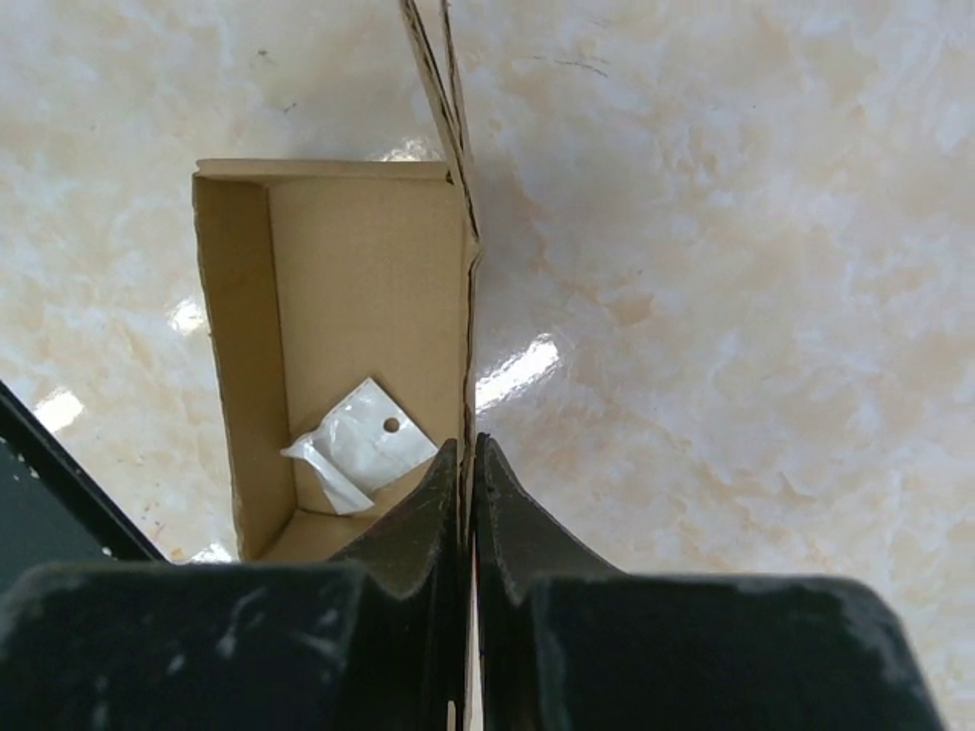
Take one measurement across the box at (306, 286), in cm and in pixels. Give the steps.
True size ≈ 11.1 cm
Opposite edges: (206, 298), (472, 267)
Apparent size = √((472 - 206)² + (298 - 267)²) = 268 px
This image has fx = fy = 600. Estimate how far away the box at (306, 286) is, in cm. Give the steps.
Distance from the camera = focal length × true size / apparent size = 600 × 11.1 / 268 = 24.9 cm
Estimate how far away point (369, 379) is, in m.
0.284
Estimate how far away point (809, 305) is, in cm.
29.4
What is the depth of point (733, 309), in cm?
29.4
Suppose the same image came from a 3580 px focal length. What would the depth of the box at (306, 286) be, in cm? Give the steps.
Distance from the camera = focal length × true size / apparent size = 3580 × 11.1 / 268 = 148.3 cm
